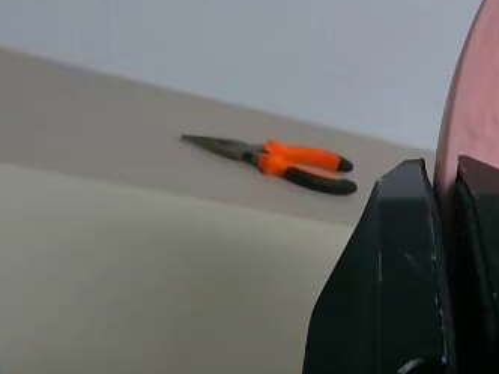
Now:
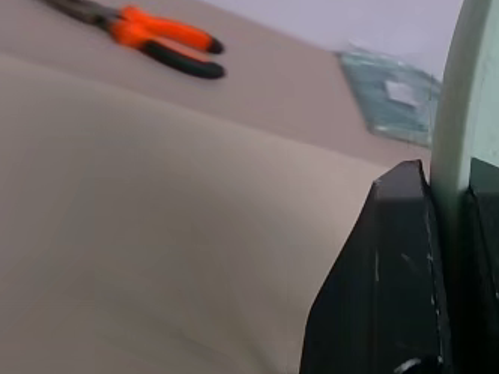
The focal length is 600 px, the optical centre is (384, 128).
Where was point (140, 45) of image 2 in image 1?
[282, 173]
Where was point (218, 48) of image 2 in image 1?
[347, 166]
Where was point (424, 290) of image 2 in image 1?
on the gripper
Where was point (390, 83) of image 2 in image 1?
out of view
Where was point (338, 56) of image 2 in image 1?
hidden
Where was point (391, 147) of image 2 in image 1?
out of view
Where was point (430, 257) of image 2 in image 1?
on the gripper
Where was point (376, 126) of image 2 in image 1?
out of view
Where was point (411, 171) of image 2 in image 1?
on the gripper
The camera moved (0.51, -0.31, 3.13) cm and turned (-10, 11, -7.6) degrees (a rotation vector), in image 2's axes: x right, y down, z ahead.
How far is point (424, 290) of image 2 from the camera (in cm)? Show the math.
Match in image 1: it moves with the camera, so can't triangulate
Depth ≈ 6.5 cm
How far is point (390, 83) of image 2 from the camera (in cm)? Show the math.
Match in image 1: out of view, so can't triangulate
Depth ≈ 68.5 cm
